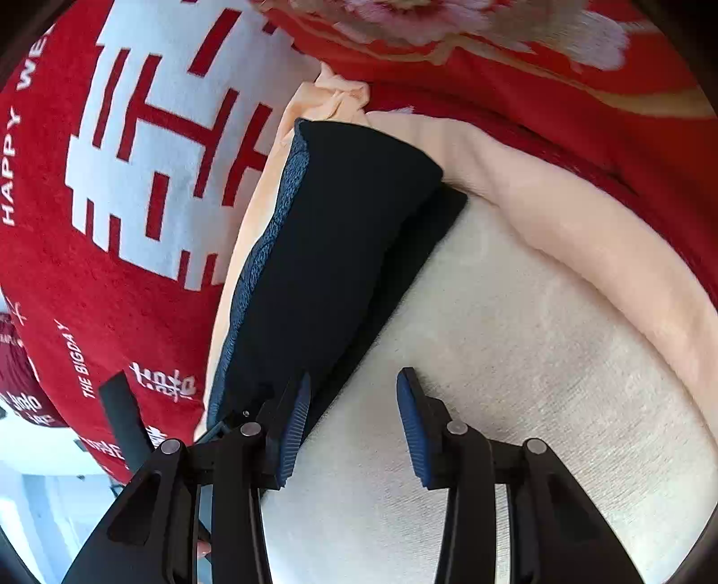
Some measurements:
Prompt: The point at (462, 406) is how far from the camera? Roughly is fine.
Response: around 10 centimeters

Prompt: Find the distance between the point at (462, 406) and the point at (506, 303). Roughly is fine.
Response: around 5 centimeters

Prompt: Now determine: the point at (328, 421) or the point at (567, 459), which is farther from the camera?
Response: the point at (328, 421)

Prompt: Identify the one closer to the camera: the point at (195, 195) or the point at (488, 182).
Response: the point at (488, 182)

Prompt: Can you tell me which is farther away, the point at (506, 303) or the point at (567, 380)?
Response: the point at (506, 303)

